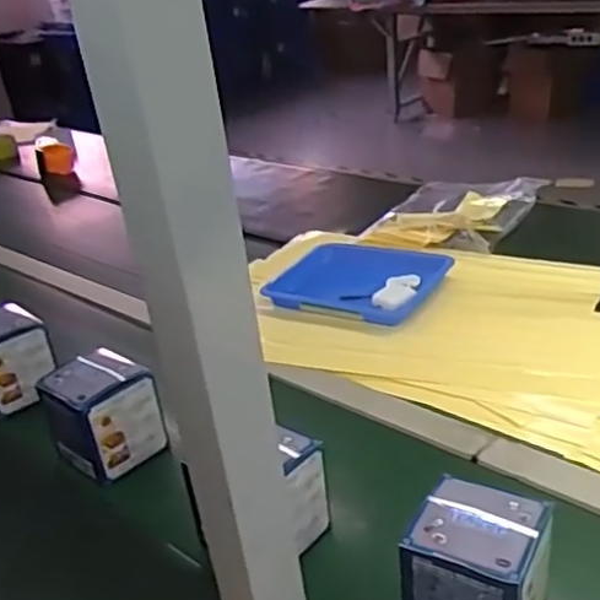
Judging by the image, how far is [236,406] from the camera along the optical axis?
0.391 m

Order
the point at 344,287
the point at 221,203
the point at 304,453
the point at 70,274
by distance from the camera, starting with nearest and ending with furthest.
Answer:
the point at 221,203
the point at 304,453
the point at 344,287
the point at 70,274

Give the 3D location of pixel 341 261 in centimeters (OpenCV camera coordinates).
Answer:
(6.0, -5.4, 107.3)

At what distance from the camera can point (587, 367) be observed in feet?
2.589

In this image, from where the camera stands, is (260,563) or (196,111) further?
(260,563)

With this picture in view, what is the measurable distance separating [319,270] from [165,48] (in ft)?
2.513

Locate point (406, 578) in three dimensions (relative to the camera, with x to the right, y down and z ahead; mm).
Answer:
(71, 185, 481)

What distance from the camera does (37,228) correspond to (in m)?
2.771

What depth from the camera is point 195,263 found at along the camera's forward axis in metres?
0.349

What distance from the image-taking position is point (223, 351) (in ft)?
1.232

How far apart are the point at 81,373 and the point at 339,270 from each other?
16.82 inches

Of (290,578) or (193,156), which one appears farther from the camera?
(290,578)

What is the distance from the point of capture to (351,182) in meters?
1.578

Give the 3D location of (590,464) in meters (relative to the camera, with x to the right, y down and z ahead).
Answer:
(0.271, 0.153, 0.674)

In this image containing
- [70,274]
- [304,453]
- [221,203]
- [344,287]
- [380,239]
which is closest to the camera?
[221,203]

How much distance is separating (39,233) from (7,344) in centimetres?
200.9

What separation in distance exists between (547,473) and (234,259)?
424 millimetres

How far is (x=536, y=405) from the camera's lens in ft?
2.480

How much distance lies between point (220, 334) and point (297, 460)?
0.784 feet

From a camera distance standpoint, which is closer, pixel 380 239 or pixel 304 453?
pixel 304 453

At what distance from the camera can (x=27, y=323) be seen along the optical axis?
2.822 ft

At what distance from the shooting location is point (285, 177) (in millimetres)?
1553

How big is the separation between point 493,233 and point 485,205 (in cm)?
9.0
